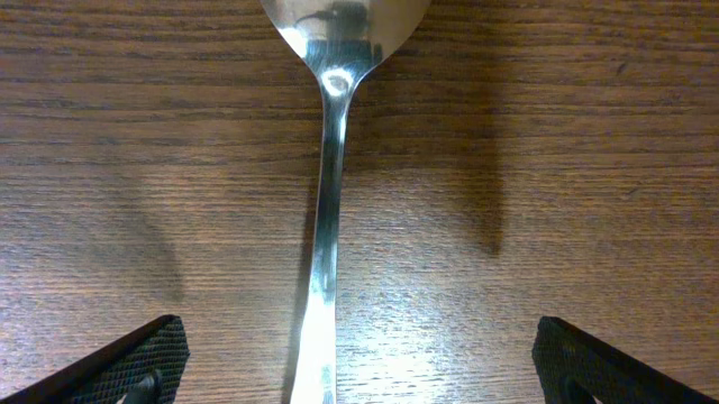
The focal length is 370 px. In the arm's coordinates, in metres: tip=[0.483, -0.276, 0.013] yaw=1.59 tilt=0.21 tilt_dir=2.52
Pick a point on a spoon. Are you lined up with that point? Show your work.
Spoon: pixel (343, 34)
Spot straight below the gripper: (348, 299)
Gap right in the image ≈ -0.003 m
Gap up in the image ≈ 0.073 m
Image right, in the arm's axes = (cos(yaw), sin(yaw)) = (cos(1.59), sin(1.59)) = (-0.019, 1.000)
Image up, in the arm's axes = (-sin(yaw), cos(yaw)) = (-1.000, -0.019)
Move = gap right × image right + gap up × image up = -0.003 × (-0.019, 1.000) + 0.073 × (-1.000, -0.019) = (-0.073, -0.004) m
Target = tip + move = (0.483, -0.276) + (-0.073, -0.004) = (0.410, -0.280) m
Distance to move = √((-0.073)² + (-0.004)²) = 0.073 m
Lined up (within 0.02 m)? 0.073 ≥ 0.02, so no
